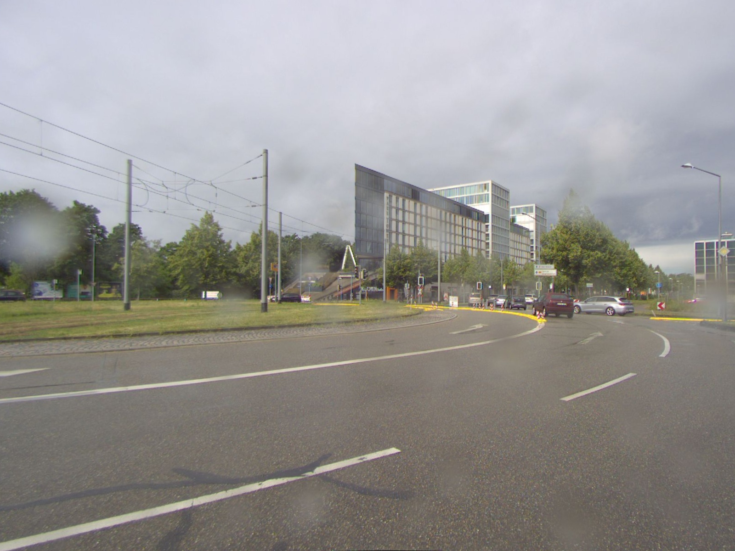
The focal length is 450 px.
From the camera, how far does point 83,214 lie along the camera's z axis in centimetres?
7495

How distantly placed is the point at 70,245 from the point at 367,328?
253 feet

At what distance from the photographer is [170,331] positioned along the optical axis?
40.9ft

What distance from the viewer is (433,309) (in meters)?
34.0

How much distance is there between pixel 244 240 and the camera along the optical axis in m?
71.7

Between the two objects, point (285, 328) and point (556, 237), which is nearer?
point (285, 328)

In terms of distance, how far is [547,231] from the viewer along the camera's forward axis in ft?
195

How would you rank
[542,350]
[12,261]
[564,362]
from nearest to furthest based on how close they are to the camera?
[564,362] < [542,350] < [12,261]

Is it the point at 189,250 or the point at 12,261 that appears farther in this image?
the point at 12,261

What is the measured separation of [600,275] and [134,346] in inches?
2701

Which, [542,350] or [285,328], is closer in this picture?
[542,350]

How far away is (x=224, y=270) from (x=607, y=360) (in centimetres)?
6675

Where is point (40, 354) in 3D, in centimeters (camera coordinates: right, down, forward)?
(-658, 153, 954)

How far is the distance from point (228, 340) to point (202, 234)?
6272 centimetres

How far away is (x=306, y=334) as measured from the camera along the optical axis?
13.2m

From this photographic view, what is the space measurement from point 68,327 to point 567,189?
59354mm

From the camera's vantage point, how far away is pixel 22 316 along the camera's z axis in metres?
18.9

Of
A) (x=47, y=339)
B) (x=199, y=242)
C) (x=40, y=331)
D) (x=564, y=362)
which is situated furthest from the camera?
(x=199, y=242)

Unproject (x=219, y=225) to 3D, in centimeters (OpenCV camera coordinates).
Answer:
(-2270, -747, 7169)

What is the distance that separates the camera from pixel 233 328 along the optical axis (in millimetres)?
13550

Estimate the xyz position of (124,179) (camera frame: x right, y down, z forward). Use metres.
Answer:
(-14.27, -5.44, 27.73)

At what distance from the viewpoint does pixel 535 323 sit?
22.7 metres

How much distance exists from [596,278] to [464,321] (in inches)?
1544
